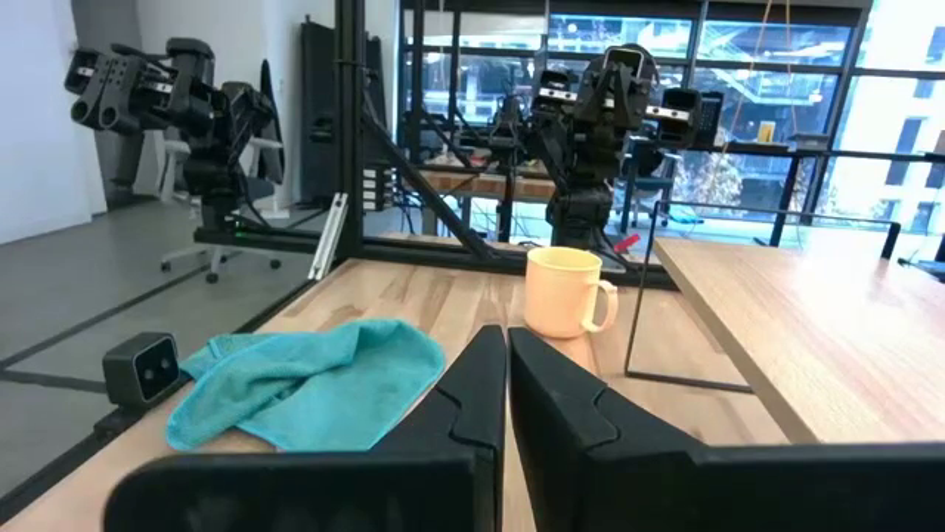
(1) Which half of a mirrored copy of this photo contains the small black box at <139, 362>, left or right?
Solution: right
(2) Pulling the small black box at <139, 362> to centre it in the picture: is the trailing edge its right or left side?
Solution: left
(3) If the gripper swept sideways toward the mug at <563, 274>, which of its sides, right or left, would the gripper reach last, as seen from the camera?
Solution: right
